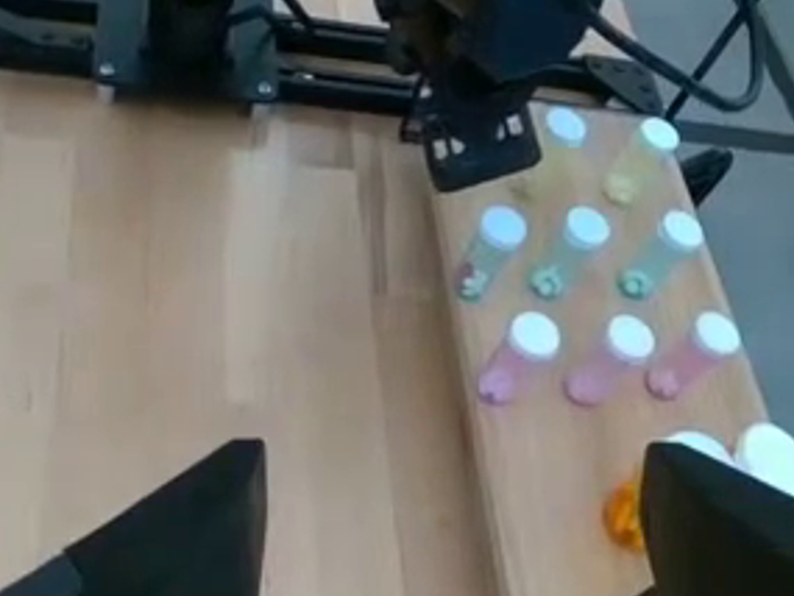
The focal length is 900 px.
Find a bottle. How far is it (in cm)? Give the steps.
Position in the image: (706, 349)
Edge pixels: (647, 387), (732, 323)
Apparent size = √((732 − 647)² + (387 − 323)²) = 106 px
Physical size ≈ 6.4 cm
Distance = focal length × physical size / apparent size = 900 × 6.4 / 106 = 54.3 cm
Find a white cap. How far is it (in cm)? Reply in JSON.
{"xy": [773, 444], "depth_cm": 46.0}
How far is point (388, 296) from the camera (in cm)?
59.5
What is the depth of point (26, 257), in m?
0.543
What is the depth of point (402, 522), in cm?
51.2
